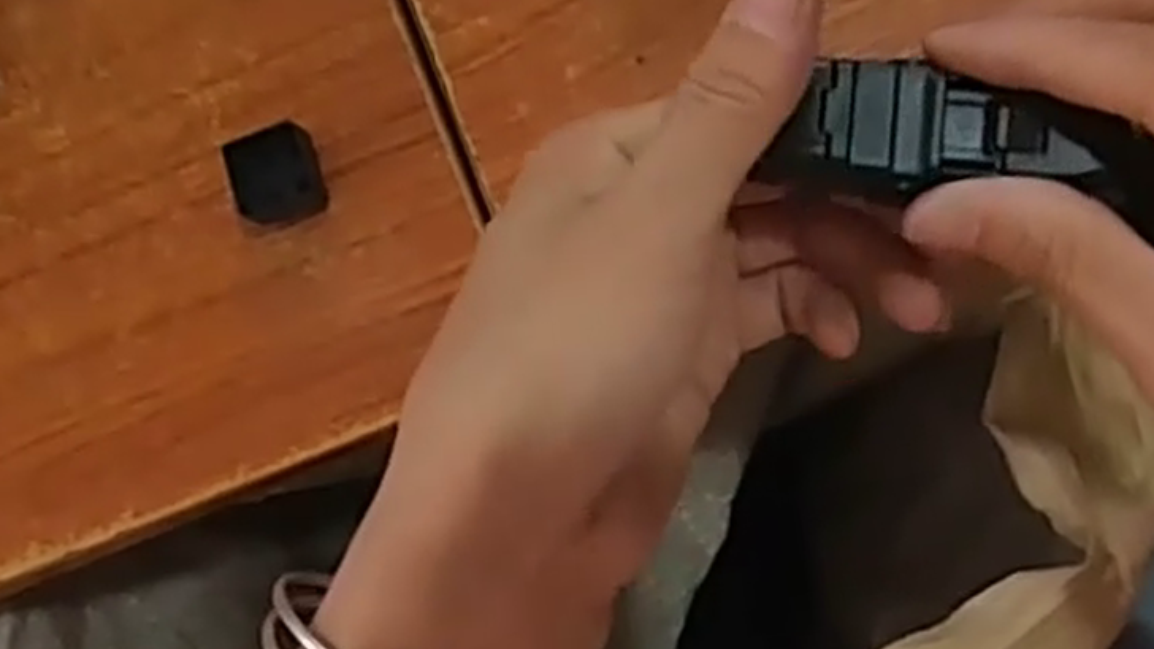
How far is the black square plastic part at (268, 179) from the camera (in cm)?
31.4
